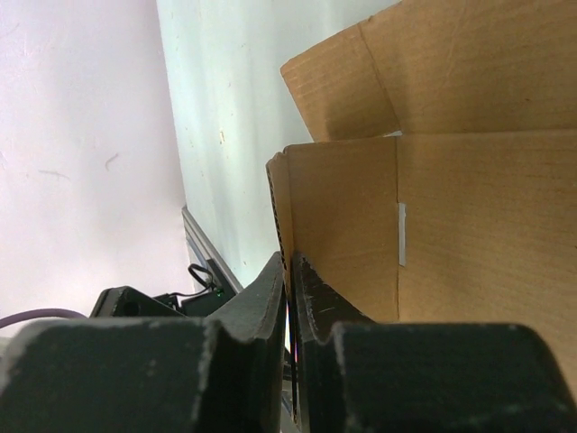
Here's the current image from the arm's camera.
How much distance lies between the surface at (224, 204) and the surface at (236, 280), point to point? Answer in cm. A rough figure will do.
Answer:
About 10 cm
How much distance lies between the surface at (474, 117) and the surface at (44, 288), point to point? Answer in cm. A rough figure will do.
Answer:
About 77 cm
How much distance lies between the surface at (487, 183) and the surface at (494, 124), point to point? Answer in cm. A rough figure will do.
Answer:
About 2 cm
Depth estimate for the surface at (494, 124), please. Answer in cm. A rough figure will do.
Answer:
About 12 cm
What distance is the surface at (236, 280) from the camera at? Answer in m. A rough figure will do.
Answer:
About 0.47 m
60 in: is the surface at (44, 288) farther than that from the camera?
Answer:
No
